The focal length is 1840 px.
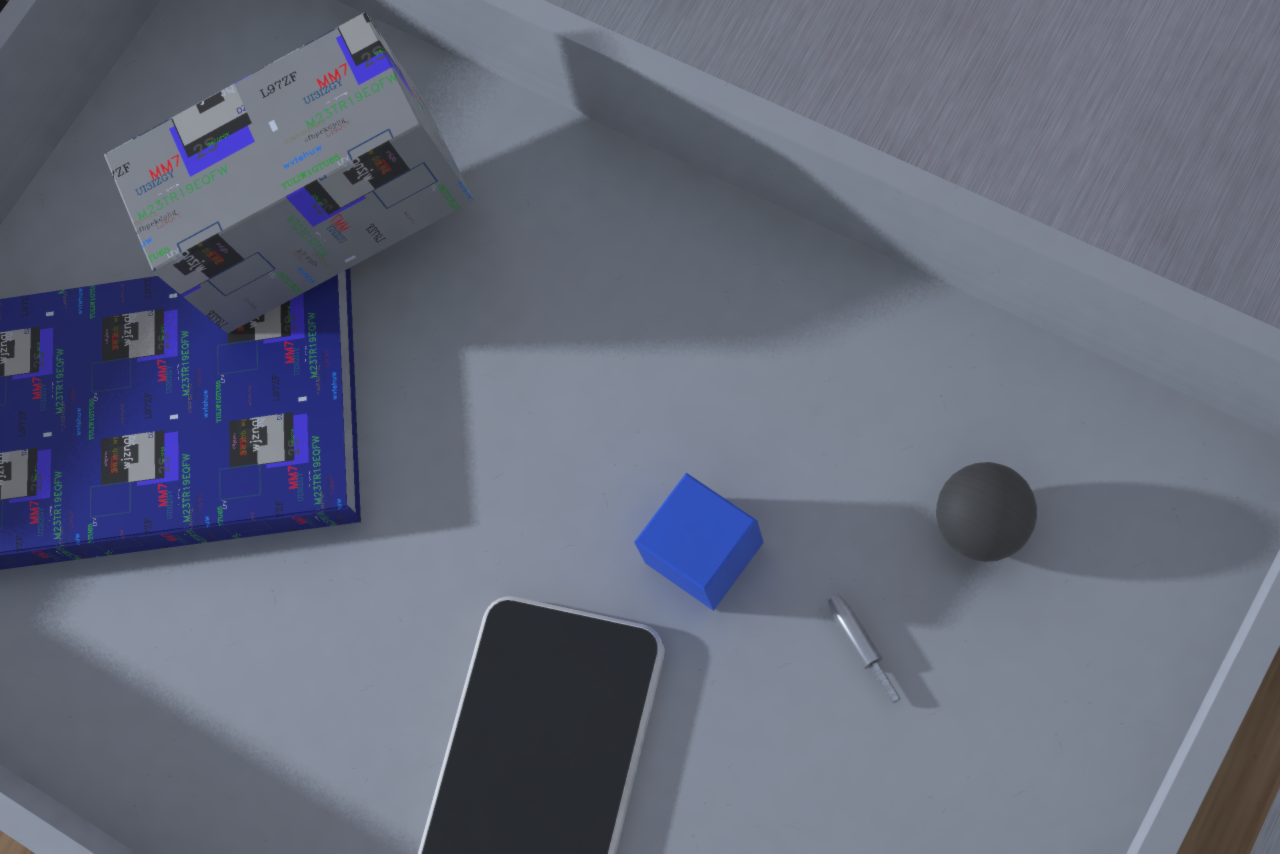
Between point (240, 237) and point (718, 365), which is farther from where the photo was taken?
point (718, 365)

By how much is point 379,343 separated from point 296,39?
167 mm

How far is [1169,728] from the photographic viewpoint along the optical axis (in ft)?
2.361

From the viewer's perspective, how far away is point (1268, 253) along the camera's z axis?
63.29 inches

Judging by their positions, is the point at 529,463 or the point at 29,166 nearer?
the point at 529,463

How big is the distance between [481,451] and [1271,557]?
0.330 metres

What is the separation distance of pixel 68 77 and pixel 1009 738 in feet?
1.715

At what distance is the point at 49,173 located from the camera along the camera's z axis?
876 mm

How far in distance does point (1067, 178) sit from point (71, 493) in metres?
1.097

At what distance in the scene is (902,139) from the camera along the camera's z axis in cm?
169.3

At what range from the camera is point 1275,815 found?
1.454 m

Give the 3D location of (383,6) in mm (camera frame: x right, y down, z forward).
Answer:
(-120, -196, 859)

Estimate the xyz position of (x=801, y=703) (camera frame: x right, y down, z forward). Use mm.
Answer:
(65, 112, 743)

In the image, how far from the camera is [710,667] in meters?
0.753

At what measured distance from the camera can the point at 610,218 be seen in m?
0.826

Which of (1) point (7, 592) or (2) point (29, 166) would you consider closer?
(1) point (7, 592)

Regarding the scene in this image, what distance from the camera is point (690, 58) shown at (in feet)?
5.748
